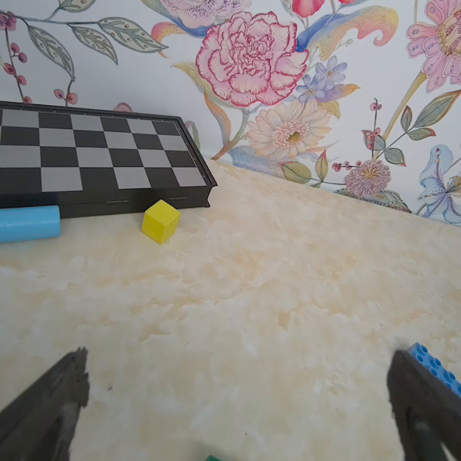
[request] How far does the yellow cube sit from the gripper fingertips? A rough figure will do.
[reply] Roughly 0.25 meters.
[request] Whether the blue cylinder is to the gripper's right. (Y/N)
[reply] N
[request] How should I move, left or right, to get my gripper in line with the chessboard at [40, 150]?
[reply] Hmm, left.
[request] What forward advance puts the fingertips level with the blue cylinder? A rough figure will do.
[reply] Roughly 0.18 meters ahead of the tips.
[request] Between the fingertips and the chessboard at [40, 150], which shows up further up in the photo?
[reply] In the photo, the chessboard at [40, 150] appears further up.
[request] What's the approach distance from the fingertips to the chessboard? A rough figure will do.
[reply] Still 0.26 meters.
